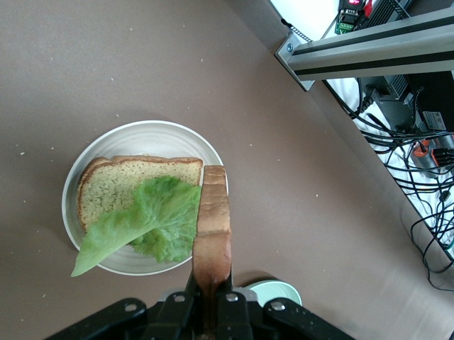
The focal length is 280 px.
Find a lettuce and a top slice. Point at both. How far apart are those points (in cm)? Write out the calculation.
Lettuce: at (158, 224), depth ~ 32.2 cm
Top slice: at (108, 183), depth ~ 30.9 cm
Offset across the image ~ 7.3 cm
Depth offset = 32.2 - 30.9 = 1.3 cm
Total distance = sqrt(offset across the image**2 + depth offset**2) = sqrt(7.3**2 + 1.3**2) = 7.4 cm
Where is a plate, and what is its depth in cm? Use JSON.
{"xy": [159, 138], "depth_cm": 33.9}
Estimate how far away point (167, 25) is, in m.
0.321
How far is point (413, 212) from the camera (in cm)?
69.4
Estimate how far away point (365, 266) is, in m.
0.649
